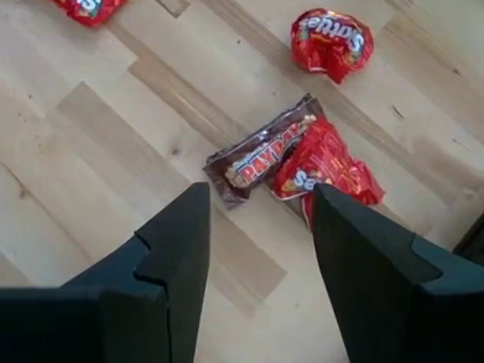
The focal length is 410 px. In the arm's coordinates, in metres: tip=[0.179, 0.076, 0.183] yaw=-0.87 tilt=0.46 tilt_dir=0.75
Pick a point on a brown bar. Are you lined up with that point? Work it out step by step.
Brown bar: at (265, 153)
Where the gripper would land: (253, 187)
Offset right in the picture ≈ 0.008 m
Offset up in the picture ≈ 0.025 m
Picture right, in the arm's axes = (cos(yaw), sin(yaw)) = (cos(-0.87), sin(-0.87)) = (0.645, -0.764)
Picture up, in the arm's axes = (-sin(yaw), cos(yaw)) = (0.764, 0.645)
Move = offset right * picture right + offset up * picture up = 0.008 * (0.645, -0.764) + 0.025 * (0.764, 0.645) = (0.024, 0.010) m
New position = tip + move = (0.179, 0.076) + (0.024, 0.010) = (0.203, 0.086) m
Length of the move = sqrt(0.024^2 + 0.010^2) = 0.026 m
Lined up (within 0.02 m)? 0.026 >= 0.02, so no
